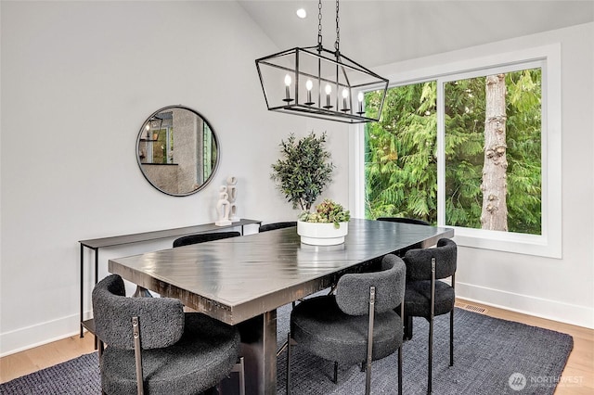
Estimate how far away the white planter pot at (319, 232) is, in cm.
244.7
